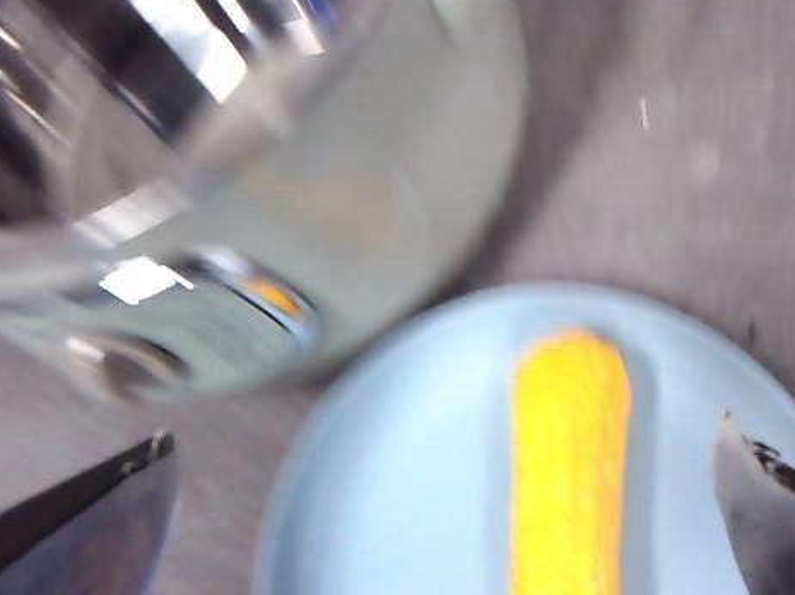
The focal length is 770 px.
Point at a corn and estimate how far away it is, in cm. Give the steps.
Position in the image: (570, 392)
Opposite edges: (512, 523), (621, 524)
Apparent span = sqrt((621 - 512)^2 + (524 - 523)^2) = 109 px
Actual span: about 3.4 cm
Distance = focal length * actual span / apparent span = 770 * 3.4 / 109 = 24.0 cm
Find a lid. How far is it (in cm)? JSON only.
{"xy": [103, 50], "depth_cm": 34.6}
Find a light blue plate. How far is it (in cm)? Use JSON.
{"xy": [380, 577], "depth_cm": 28.2}
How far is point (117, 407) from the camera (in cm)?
35.6
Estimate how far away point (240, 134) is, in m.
0.211
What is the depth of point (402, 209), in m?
0.259
